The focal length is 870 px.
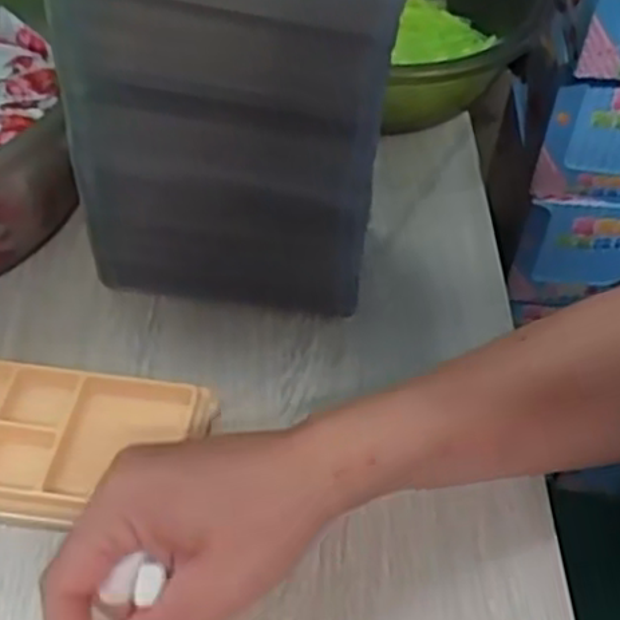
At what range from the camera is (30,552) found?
40.1 cm

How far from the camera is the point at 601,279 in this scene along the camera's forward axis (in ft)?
2.603

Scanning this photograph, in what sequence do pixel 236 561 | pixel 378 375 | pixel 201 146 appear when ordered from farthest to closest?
pixel 378 375 → pixel 201 146 → pixel 236 561

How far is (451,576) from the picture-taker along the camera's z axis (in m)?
0.389

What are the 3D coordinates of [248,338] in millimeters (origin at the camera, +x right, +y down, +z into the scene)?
(-34, 15, 482)

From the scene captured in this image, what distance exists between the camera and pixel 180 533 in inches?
12.54

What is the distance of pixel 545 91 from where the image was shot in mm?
798

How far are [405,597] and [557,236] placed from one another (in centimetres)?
45.0

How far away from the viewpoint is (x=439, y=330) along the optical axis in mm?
476

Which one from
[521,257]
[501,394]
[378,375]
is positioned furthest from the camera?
[521,257]

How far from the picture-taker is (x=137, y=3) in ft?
1.127

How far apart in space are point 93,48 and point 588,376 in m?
0.251

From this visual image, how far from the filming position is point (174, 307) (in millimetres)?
497

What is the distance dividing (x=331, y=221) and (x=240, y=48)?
103 millimetres

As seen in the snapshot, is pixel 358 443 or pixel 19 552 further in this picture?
pixel 19 552

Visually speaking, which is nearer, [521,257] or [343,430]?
[343,430]

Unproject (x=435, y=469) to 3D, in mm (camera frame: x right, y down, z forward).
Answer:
(52, 66, 361)

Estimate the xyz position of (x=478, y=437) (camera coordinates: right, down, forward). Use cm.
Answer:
(6.9, 5.2, 35.5)

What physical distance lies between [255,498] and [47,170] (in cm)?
23.5

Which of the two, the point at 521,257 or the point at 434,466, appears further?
the point at 521,257

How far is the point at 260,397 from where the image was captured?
17.99 inches

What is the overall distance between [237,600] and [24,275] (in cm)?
26.3

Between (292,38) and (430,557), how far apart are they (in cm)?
23.5
